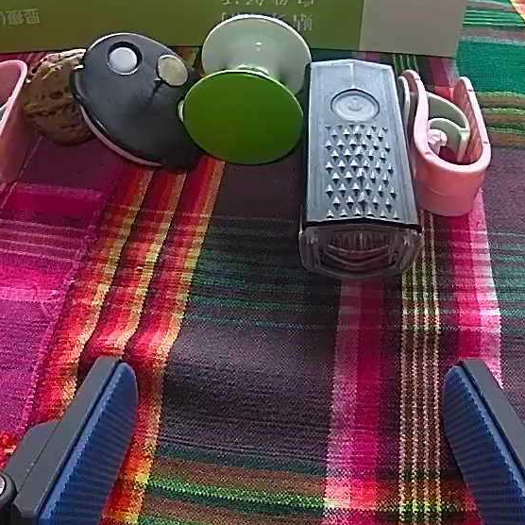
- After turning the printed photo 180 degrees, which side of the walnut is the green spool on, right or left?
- Left.
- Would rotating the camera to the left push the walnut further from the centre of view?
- No.
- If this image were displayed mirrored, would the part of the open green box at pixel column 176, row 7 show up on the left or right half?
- Right.
